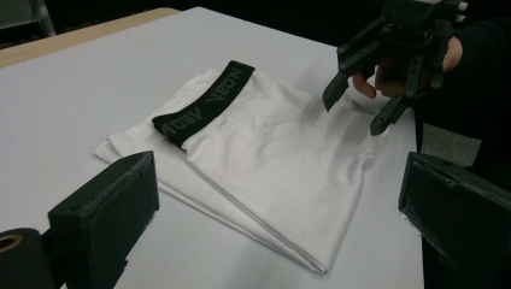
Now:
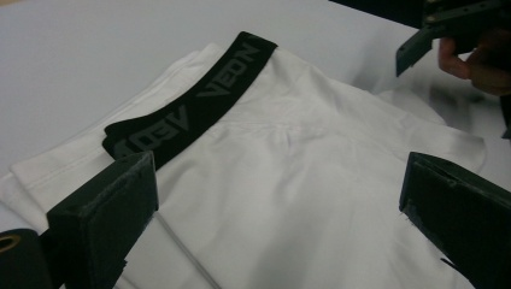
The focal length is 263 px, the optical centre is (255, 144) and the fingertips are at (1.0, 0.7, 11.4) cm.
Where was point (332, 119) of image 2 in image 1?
[292, 112]
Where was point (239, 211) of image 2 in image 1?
[235, 160]
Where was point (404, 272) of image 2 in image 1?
[332, 189]
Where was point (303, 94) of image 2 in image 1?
[273, 98]
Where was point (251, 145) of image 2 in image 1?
[241, 127]
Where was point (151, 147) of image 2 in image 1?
[182, 127]
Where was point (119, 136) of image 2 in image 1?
[163, 121]
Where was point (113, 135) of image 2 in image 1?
[159, 121]
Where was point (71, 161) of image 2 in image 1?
[135, 137]
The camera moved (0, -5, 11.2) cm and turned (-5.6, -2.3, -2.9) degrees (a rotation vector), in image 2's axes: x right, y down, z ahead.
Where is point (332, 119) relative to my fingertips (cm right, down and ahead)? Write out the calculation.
Match in image 1: (292, 112)
Lens distortion: small
Without the rotation = (292, 112) rotated by (5.6, 2.3, 2.9) degrees = (306, 87)
Shift in y = 87 - 119 = -32 px
Pixels from centre = 87 - 144 = -57 px
Depth = (focal length × move down - pixels from centre × move ahead) / shift = (263 × (-5) - (-57) × 11.2) / (-32) = (-1315 - (-638.4)) / (-32) = -676.6 / (-32) = 21.1 cm
Right of the camera = (x - centre x) × depth / focal length = (332 - 255) × 21.1 / 263 = 6.2 cm
Down from the camera = (y - centre y) × depth / focal length = (119 - 144) × 21.1 / 263 = -2.0 cm
Offset = (right, down, depth) - fingertips = (6.2, -2.0, 21.1) - (1.0, 0.7, 11.4) = (5.2, -2.7, 9.7) cm
Between the fingers? no
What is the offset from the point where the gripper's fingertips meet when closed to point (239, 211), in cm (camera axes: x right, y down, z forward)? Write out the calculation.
Match in image 1: (235, 160)
Lens distortion: small
Without the rotation = (235, 160) rotated by (5.6, 2.3, 2.9) degrees = (245, 134)
Shift in y = 134 - 211 = -77 px
Pixels from centre = 134 - 144 = -10 px
Depth = (focal length × move down - pixels from centre × move ahead) / shift = (263 × (-5) - (-10) × 11.2) / (-77) = (-1315 - (-112)) / (-77) = -1203 / (-77) = 15.6 cm
Right of the camera = (x - centre x) × depth / focal length = (239 - 255) × 15.6 / 263 = -0.9 cm
Down from the camera = (y - centre y) × depth / focal length = (211 - 144) × 15.6 / 263 = 4.0 cm
Offset = (right, down, depth) - fingertips = (-0.9, 4.0, 15.6) - (1.0, 0.7, 11.4) = (-1.9, 3.3, 4.2) cm
Between the fingers? no
